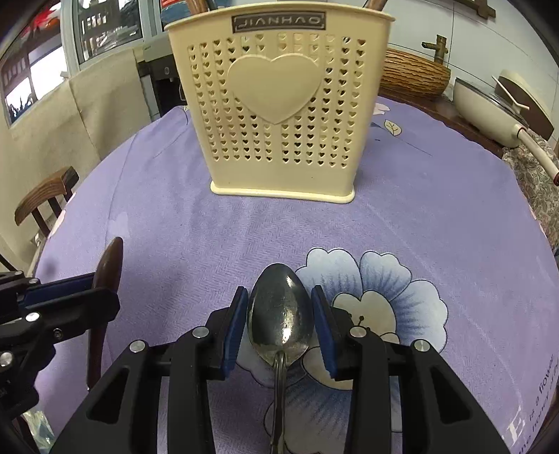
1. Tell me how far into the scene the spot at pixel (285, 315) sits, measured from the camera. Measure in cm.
10.4 centimeters
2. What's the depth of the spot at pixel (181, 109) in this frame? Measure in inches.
14.7 inches
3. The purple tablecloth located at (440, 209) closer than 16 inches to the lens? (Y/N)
Y
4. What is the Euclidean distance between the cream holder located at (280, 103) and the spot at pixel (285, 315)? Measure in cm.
12.5 centimeters
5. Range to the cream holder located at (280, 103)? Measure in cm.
12.3 centimeters
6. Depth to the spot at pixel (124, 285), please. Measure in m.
0.134 meters
